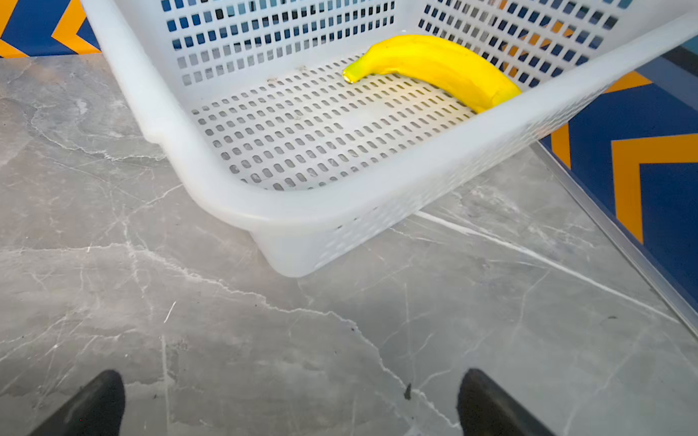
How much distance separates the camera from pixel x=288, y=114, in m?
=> 0.283 m
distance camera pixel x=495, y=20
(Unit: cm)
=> 34.3 cm
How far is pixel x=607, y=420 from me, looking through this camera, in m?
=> 0.185 m
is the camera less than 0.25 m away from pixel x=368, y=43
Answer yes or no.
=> no
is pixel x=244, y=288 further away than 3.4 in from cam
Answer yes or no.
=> yes
